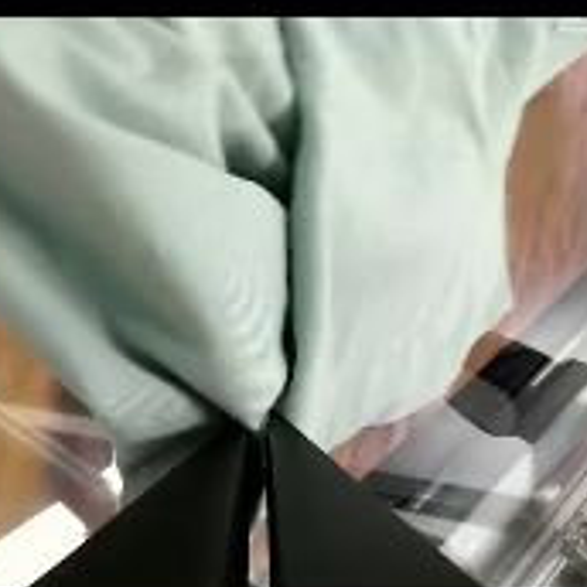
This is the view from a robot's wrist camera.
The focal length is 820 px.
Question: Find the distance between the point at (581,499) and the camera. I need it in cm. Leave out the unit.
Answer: 62.4

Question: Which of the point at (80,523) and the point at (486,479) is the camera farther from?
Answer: point at (486,479)

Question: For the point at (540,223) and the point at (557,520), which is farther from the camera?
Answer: point at (557,520)

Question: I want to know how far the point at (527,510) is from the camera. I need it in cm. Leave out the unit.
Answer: 59.4

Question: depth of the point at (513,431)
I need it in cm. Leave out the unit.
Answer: 55.7

